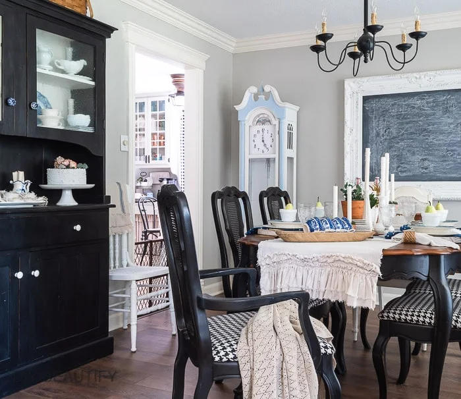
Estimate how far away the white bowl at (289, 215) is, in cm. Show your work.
Edge pixels: (279, 213), (296, 213)
Physical size ≈ 9.3 cm
Size in pixels = 296 − 279 = 17 px
Focal length ≈ 530 px
Distance from the camera = focal length × physical size / size in pixels = 530 × 9.3 / 17 = 289.9 cm
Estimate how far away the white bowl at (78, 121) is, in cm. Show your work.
Edge pixels: (66, 119), (90, 120)
Physical size ≈ 14.4 cm
Size in pixels = √((90 − 66)² + (120 − 119)²) = 24 px
Distance from the camera = focal length × physical size / size in pixels = 530 × 14.4 / 24 = 318.0 cm
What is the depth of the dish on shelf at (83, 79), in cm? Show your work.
Edge pixels: (74, 77), (93, 81)
Physical size ≈ 11.8 cm
Size in pixels = √((93 − 74)² + (81 − 77)²) = 19 px
Distance from the camera = focal length × physical size / size in pixels = 530 × 11.8 / 19 = 329.2 cm
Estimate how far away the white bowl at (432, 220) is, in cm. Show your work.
Edge pixels: (421, 219), (440, 219)
Physical size ≈ 9.3 cm
Size in pixels = 440 − 421 = 19 px
Distance from the camera = focal length × physical size / size in pixels = 530 × 9.3 / 19 = 259.4 cm
